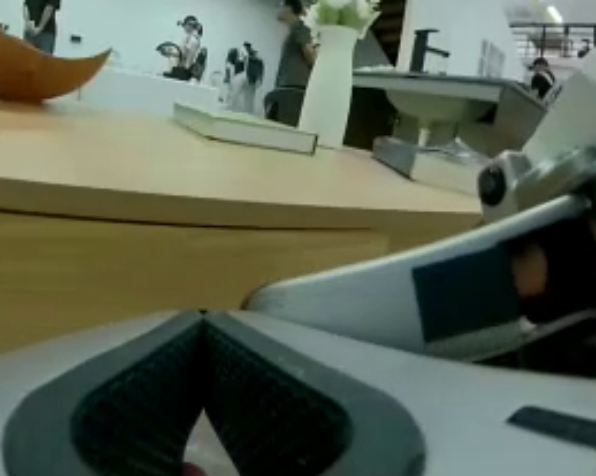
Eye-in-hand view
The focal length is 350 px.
Q1. Quick one: point [298, 251] or point [65, 302], which is farther out from the camera? Tell me briefly.
A1. Probably point [298, 251].

Q2. What's the distance to point [104, 104] from the camera position? Tell me briefly.
A2. Around 1.38 m.

Q3. Point [226, 21] is how far from the camera? Tell me briefly.
A3. Around 4.53 m.

Q4. Order point [413, 111] and point [493, 67] by distance to the camera: which is closest? Tell me briefly.
A4. Point [413, 111] is closer.

Q5. How far into the scene is point [268, 31], counting from the camera? Tell me briefly.
A5. Somewhere near 4.95 m.

Q6. distance from point [65, 302] to point [226, 21]? Tell me briefly.
A6. It comes to 5.54 m.

